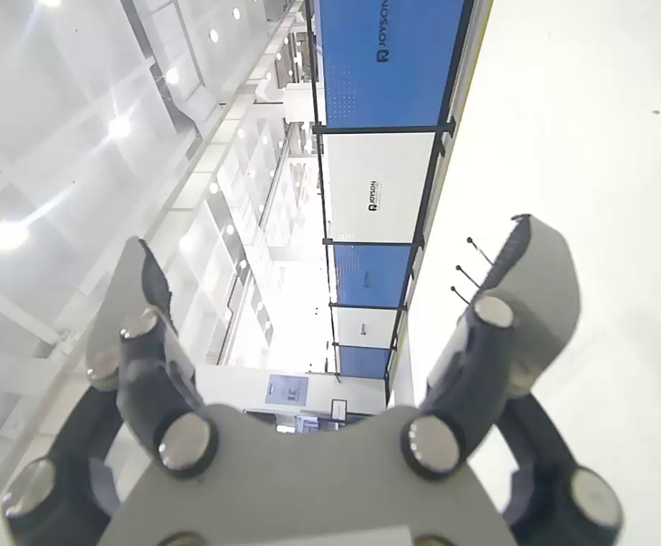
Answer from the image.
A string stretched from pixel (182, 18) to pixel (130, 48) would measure 3.1ft.
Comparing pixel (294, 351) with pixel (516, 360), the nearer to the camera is pixel (516, 360).
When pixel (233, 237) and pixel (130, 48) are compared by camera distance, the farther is pixel (233, 237).
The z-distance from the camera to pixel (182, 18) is 11.4ft.
